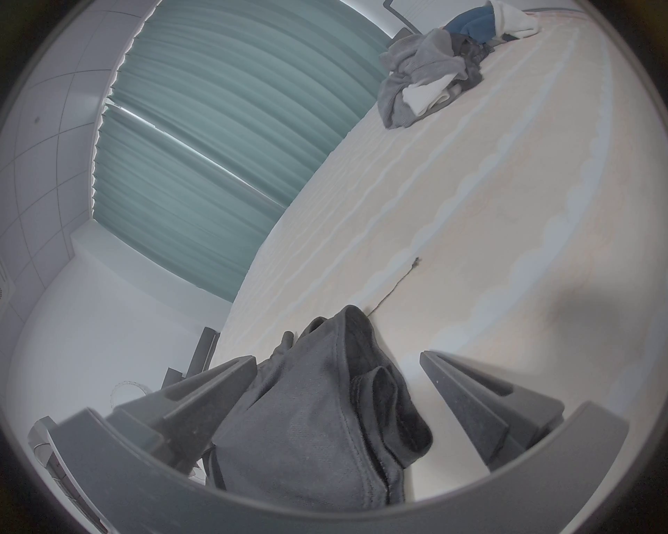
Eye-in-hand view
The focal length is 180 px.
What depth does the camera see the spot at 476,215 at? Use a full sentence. Seen from the camera, the spot at 476,215 lies at a depth of 100 millimetres.
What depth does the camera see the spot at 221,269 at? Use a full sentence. Seen from the camera, the spot at 221,269 lies at a depth of 1971 millimetres.
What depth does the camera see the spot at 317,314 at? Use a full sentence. Seen from the camera, the spot at 317,314 lies at a depth of 205 millimetres.
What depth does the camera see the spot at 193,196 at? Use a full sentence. Seen from the camera, the spot at 193,196 lies at a depth of 1395 millimetres.
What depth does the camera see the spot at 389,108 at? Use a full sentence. Seen from the camera, the spot at 389,108 lies at a depth of 291 millimetres.
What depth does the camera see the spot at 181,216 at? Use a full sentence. Seen from the camera, the spot at 181,216 lies at a depth of 1496 millimetres.
